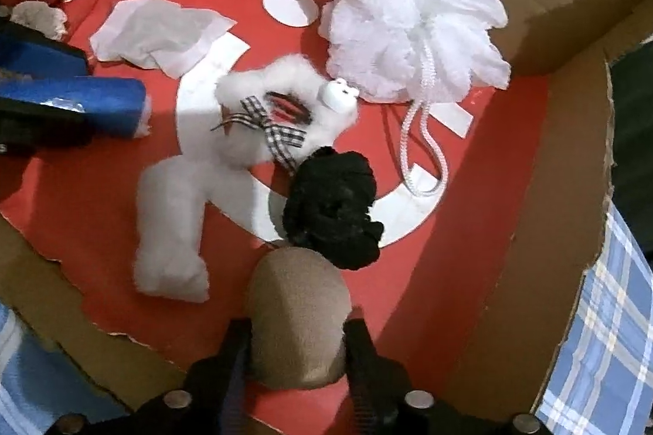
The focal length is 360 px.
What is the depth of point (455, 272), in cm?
14.4
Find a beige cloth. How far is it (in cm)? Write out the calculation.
Position in the image: (299, 304)
Endpoints: (251, 318), (347, 316)
Apparent size = sqrt((347 - 251)^2 + (318 - 316)^2) = 96 px
Real size ≈ 3.0 cm
Depth = focal length * real size / apparent size = 360 * 3.0 / 96 = 11.2 cm
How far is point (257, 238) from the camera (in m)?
0.142
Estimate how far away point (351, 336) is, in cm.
10.3
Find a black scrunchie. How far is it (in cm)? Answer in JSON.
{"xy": [325, 217], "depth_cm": 11.8}
